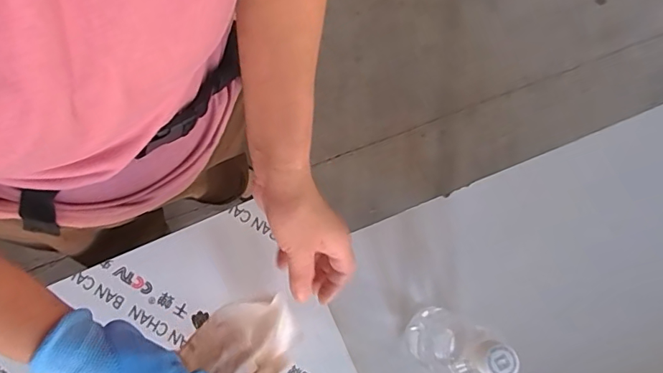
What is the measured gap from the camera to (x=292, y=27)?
360mm

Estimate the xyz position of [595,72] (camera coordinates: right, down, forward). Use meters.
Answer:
(0.861, -0.379, 1.681)

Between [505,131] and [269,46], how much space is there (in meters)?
1.323

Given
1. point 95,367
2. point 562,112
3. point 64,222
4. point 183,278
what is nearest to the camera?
point 95,367

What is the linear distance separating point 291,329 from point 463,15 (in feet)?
5.004

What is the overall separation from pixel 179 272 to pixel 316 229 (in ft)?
0.808

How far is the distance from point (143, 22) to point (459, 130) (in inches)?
56.46

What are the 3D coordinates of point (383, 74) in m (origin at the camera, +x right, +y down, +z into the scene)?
(0.180, -0.397, 1.722)

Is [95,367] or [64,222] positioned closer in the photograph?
[95,367]

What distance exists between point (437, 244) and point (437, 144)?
0.992m

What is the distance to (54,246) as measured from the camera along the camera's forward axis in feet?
1.687

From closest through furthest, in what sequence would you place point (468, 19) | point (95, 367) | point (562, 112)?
point (95, 367), point (562, 112), point (468, 19)

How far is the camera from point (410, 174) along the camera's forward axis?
5.189 feet

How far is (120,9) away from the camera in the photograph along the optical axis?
0.218 metres

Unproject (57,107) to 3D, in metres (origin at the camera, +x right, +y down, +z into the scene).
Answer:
(-0.145, -0.042, 0.237)

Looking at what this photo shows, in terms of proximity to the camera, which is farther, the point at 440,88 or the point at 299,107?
the point at 440,88

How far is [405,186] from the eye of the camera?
157.7 cm

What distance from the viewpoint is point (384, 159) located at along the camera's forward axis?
1617 millimetres

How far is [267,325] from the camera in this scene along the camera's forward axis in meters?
0.441

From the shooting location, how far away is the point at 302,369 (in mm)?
545

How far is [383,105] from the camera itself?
1.677m

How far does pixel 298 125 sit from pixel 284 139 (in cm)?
1.5

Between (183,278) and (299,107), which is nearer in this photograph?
(299,107)
